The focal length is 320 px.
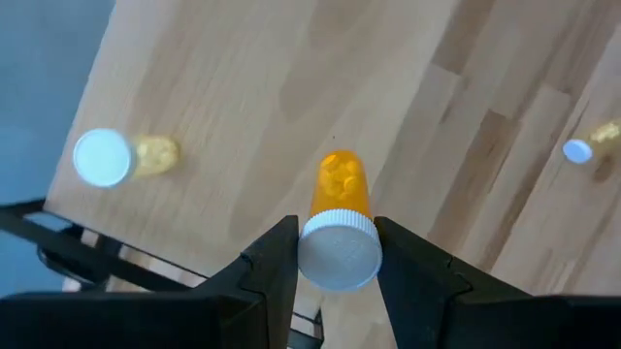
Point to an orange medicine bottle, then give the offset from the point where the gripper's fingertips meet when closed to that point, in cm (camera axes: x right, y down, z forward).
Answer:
[340, 184], offset (0.0, -1.6, 0.3)

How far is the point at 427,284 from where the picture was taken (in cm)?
6.8

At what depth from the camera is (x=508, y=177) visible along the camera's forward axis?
1.147 ft

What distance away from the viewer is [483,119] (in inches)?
13.53

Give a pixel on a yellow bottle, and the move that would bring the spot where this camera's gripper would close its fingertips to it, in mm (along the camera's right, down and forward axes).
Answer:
(108, 157), offset (-103, -28, 32)

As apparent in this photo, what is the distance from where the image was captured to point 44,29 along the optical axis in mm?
1134

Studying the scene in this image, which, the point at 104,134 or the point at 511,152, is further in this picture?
the point at 511,152

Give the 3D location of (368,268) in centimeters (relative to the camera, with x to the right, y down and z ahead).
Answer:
(1.6, 2.6, 9.1)

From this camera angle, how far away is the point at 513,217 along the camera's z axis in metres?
0.35

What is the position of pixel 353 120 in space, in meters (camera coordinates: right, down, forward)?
(0.026, -0.036, 0.199)

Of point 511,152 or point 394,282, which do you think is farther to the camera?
point 511,152

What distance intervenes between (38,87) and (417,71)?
4.825 ft

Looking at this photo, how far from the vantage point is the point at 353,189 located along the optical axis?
0.362 feet

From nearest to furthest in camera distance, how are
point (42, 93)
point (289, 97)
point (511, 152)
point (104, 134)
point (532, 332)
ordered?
point (532, 332), point (104, 134), point (289, 97), point (511, 152), point (42, 93)

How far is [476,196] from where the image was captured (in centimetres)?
35.2

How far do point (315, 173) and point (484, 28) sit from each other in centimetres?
27.5

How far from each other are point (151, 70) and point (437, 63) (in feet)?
0.92

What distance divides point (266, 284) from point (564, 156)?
0.41 meters

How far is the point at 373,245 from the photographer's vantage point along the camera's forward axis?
0.290 feet
